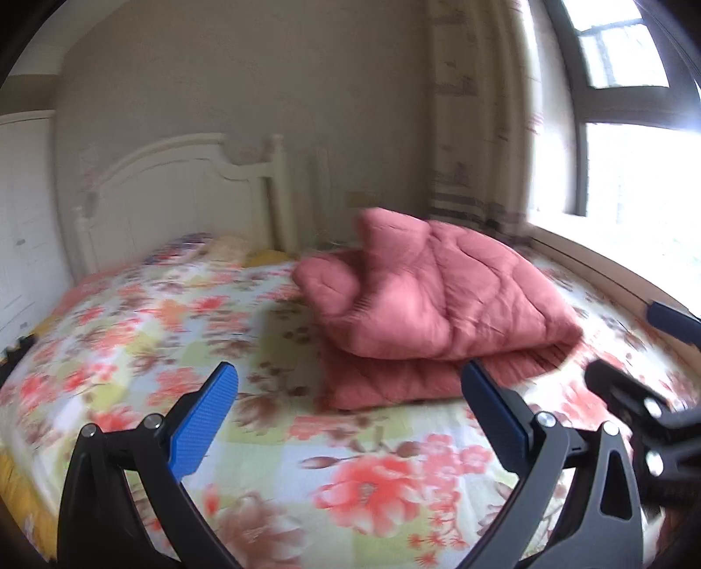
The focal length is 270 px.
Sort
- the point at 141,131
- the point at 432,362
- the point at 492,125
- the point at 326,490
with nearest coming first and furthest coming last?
the point at 326,490
the point at 432,362
the point at 492,125
the point at 141,131

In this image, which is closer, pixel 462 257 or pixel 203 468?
pixel 203 468

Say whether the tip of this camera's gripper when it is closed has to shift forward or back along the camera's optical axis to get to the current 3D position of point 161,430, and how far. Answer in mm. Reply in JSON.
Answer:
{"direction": "back", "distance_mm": 72}

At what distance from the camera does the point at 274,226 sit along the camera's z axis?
1.225m

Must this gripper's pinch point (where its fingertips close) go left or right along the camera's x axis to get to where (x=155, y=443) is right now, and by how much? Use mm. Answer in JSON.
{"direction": "left", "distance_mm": 54}

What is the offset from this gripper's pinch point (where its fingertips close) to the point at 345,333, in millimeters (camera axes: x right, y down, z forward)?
(-2, -4, 58)

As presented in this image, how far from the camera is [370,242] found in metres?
0.297

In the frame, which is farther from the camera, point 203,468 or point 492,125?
point 492,125

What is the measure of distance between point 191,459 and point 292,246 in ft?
4.057

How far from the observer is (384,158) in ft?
3.781

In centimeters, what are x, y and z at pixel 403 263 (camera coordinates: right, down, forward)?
(5.0, -2.3, 24.4)

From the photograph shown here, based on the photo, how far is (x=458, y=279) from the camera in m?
0.221

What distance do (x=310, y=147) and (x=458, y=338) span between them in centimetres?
117.5

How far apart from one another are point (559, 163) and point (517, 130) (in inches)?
18.66

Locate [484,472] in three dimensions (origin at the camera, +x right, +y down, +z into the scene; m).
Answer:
(0.106, 0.144, 0.157)

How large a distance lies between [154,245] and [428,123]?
60.93 inches

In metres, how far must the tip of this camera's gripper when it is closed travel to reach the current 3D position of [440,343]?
0.087

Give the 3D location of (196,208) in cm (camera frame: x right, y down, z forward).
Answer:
(-75.6, -40.0, 114.9)

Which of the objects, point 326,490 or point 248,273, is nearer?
point 326,490

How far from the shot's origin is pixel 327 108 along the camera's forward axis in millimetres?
1043

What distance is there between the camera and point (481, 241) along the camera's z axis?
28.2 cm

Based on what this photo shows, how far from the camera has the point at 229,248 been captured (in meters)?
1.110

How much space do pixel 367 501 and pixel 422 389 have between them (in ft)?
0.360

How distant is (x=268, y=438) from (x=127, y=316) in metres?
0.365

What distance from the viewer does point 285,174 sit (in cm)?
112.2

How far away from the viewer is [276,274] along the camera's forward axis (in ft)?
1.878

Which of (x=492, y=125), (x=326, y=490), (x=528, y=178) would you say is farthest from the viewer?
(x=492, y=125)
